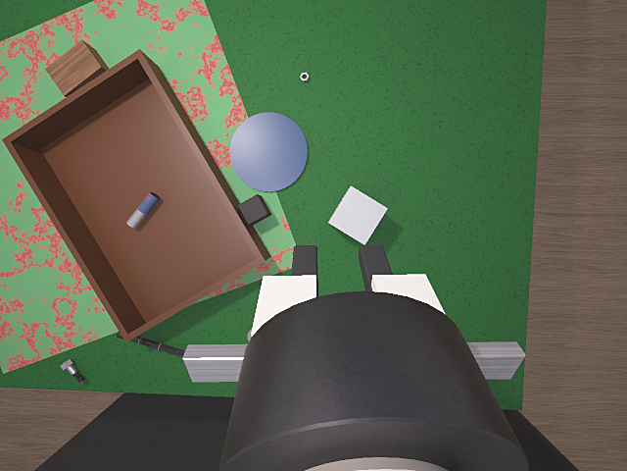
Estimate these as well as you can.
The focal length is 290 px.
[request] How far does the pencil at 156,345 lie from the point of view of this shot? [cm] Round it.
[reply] 38 cm.
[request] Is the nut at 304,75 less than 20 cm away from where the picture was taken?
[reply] No.
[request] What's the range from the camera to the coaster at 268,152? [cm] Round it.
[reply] 37 cm.
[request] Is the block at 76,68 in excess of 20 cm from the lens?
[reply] Yes.
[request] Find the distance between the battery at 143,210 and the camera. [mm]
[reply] 368 mm.
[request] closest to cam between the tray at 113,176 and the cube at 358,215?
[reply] The cube.
